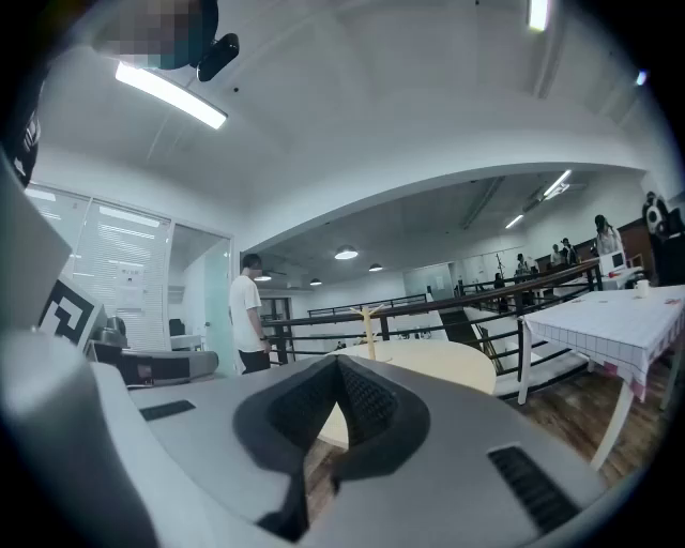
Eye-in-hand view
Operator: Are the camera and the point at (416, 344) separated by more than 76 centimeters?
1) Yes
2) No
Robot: 1) Yes
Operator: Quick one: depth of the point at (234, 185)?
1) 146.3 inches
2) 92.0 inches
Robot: 2) 92.0 inches
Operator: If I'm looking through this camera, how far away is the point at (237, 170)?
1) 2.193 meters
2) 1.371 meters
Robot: 1) 2.193 meters
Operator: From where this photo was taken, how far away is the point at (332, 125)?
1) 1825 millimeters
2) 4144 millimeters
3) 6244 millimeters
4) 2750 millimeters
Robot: 1) 1825 millimeters
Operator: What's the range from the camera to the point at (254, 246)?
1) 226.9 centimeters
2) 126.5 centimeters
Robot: 1) 226.9 centimeters
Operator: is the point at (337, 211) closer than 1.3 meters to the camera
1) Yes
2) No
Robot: 2) No
